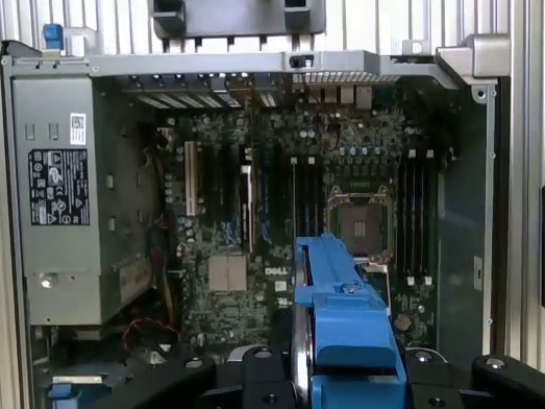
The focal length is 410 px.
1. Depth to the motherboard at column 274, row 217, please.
~19.2 in
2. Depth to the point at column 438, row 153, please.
~18.1 in
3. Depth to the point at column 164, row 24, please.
~18.6 in
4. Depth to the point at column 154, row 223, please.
~17.5 in
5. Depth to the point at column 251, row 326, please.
~19.8 in
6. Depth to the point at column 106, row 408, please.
~3.3 in
